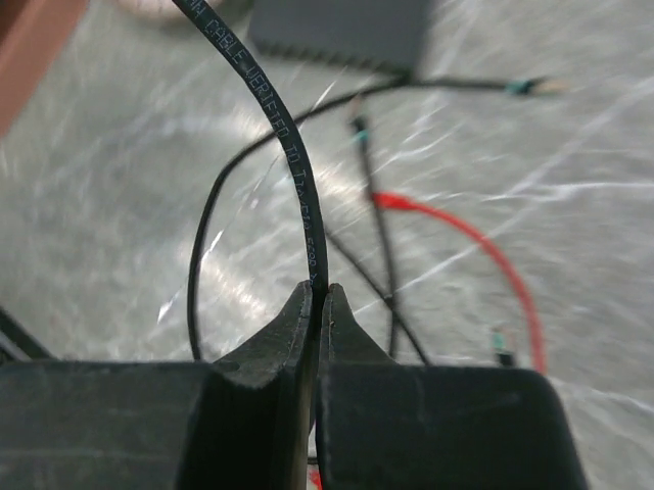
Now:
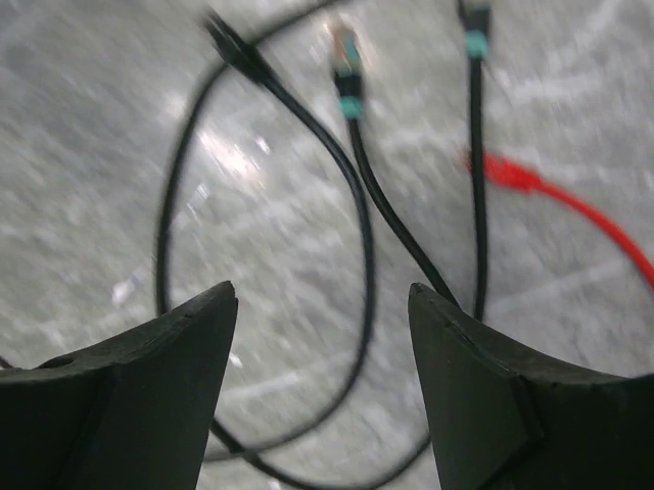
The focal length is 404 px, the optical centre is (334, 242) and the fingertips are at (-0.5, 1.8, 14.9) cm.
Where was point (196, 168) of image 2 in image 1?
[217, 222]
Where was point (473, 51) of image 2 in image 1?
[360, 140]
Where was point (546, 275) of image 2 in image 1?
[433, 260]
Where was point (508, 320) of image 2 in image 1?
[415, 294]
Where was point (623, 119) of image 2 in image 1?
[449, 165]
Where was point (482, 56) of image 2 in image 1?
[366, 142]
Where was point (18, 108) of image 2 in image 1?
[115, 199]
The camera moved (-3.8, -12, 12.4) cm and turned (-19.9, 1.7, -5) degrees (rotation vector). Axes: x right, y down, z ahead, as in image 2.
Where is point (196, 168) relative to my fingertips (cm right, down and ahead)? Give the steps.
In image 1: (217, 222)
Lens distortion: small
Without the rotation = (217, 222) rotated by (19.9, -1.7, 5) degrees = (202, 60)
Disparity in y = 60 - 168 = -108 px
Pixels from centre = 60 - 242 = -182 px
Depth = (focal length × move down - pixels from centre × move ahead) / disparity = (404 × (-12) - (-182) × 12.4) / (-108) = (-4848 - (-2256.8)) / (-108) = -2591.2 / (-108) = 24.0 cm
Right of the camera = (x - centre x) × depth / focal length = (196 - 334) × 24.0 / 404 = -8.2 cm
Down from the camera = (y - centre y) × depth / focal length = (168 - 242) × 24.0 / 404 = -4.4 cm
Offset = (right, down, depth) - fingertips = (-8.2, -4.4, 24.0) - (-0.5, 1.8, 14.9) = (-7.7, -6.2, 9.1) cm
If I closed now, would that point be between the fingertips? no
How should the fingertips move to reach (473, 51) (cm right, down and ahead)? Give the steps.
In image 1: (360, 140)
Lens distortion: small
Without the rotation = (360, 140) rotated by (19.9, -1.7, 5) degrees = (368, -28)
Disparity in x = 368 - 473 = -105 px
Pixels from centre = 368 - 334 = 34 px
Depth = (focal length × move right - pixels from centre × move ahead) / disparity = (404 × (-3.8) - 34 × 12.4) / (-105) = (-1535.2 - 421.6) / (-105) = -1956.8 / (-105) = 18.6 cm
Right of the camera ≈ 6.5 cm
Down from the camera ≈ -9.0 cm
Offset = (right, down, depth) - fingertips = (6.5, -9.0, 18.6) - (-0.5, 1.8, 14.9) = (7.0, -10.8, 3.7) cm
If I closed now, would that point be between the fingertips? no
